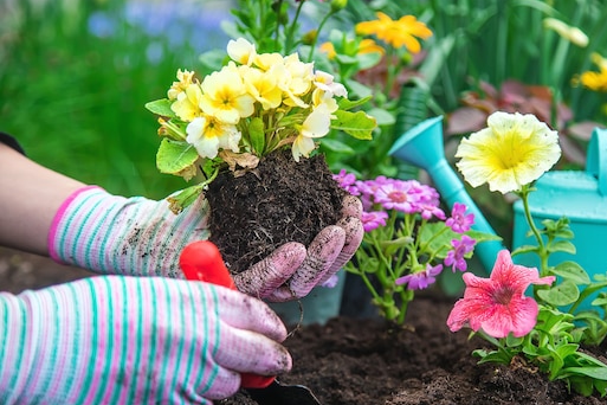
[request] Is the watering can spout located more distant from the camera compared to the red plastic handle located at [217, 275]? True or false?
[reply] True.
[request] Along the viewing direction, how far away is point [568, 293] (cm)?
[reply] 94.0 cm.
[request] Please tell me whether point [601, 383] or point [378, 205] is farther from the camera.
[reply] Point [378, 205].
[request] Is the garden trowel located at [258, 387] at less than 200 cm from the camera? True or false?
[reply] True.
